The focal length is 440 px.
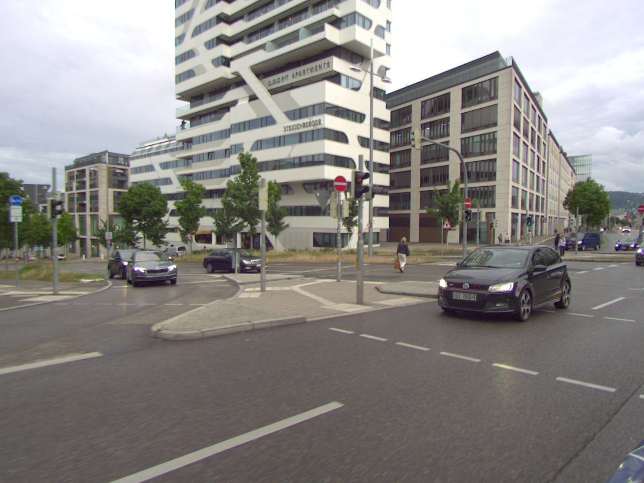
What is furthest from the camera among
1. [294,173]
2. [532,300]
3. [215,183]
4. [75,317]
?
[215,183]

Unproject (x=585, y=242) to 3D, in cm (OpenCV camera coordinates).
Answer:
(2733, 11, 4758)

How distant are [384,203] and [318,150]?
579 inches

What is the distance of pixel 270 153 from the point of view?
59.9 meters

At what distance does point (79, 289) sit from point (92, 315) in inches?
329

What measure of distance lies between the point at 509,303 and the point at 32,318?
29.6ft

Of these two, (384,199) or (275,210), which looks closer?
(275,210)

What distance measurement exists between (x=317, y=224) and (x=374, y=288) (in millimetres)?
45566

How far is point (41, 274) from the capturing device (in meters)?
24.8

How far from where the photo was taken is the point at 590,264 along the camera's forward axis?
2405cm

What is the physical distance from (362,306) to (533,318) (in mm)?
3243

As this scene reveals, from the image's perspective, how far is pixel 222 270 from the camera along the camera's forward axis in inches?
998

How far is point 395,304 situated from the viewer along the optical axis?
1009cm

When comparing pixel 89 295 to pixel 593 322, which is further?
pixel 89 295

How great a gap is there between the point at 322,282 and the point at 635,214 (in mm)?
31998

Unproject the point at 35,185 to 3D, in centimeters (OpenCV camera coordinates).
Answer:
(-927, -173, 1350)

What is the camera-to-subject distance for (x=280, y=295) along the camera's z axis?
11.2 metres

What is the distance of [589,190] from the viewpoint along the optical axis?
184ft

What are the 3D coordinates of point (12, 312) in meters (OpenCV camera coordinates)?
(-6.75, 1.49, 9.08)

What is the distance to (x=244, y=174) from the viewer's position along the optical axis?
37.3 m

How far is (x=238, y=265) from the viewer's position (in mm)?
21376

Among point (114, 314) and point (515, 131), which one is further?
point (515, 131)

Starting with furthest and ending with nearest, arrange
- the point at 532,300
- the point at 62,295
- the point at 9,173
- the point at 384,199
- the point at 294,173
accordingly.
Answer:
the point at 384,199 → the point at 294,173 → the point at 9,173 → the point at 62,295 → the point at 532,300
